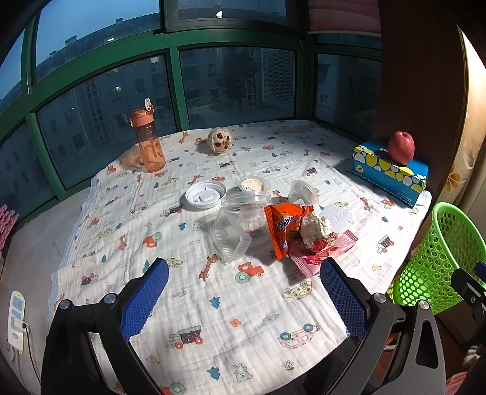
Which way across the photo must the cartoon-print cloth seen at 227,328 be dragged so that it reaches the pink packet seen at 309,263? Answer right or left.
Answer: right
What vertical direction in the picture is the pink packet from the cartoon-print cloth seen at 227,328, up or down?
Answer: up
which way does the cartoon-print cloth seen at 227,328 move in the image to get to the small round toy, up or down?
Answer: up
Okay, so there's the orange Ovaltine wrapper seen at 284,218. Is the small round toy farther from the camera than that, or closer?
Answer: farther
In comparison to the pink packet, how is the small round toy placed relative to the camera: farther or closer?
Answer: farther
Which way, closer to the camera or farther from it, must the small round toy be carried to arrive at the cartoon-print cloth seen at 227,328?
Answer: closer
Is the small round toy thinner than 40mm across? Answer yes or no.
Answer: No
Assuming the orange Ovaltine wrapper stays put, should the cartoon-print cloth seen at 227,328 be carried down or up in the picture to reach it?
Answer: up
